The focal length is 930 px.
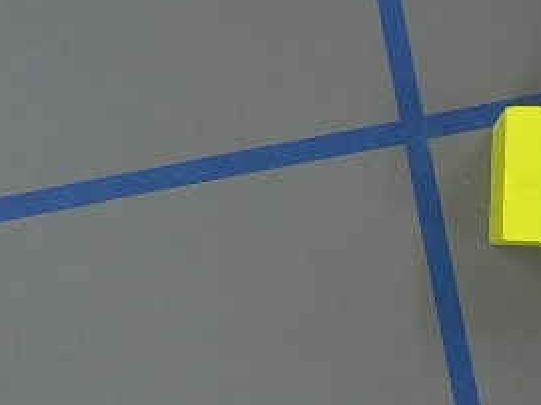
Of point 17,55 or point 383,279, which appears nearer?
point 383,279

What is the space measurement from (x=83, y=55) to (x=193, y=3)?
0.052 meters

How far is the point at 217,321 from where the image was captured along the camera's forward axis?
39.0cm

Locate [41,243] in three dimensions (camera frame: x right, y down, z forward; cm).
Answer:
(-9.6, 1.7, 40.1)

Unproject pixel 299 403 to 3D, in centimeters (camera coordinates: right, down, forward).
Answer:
(1.2, 8.3, 38.4)

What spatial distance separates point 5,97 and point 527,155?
221 millimetres

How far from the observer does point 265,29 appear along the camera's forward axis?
15.50 inches

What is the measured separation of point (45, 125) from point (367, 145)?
13.7 cm

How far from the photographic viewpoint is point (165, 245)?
394mm

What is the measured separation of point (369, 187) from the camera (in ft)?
1.262

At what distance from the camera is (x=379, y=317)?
382 millimetres

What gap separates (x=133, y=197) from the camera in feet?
1.303

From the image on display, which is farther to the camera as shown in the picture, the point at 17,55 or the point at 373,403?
the point at 17,55

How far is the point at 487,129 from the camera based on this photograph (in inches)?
14.95

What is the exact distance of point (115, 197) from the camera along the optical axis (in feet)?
1.304

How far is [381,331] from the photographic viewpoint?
15.01 inches

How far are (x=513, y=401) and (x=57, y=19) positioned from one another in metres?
0.250

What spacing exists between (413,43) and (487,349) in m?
0.131

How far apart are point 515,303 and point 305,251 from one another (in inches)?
3.52

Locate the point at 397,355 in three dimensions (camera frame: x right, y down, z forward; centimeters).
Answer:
(5.2, 6.3, 38.0)
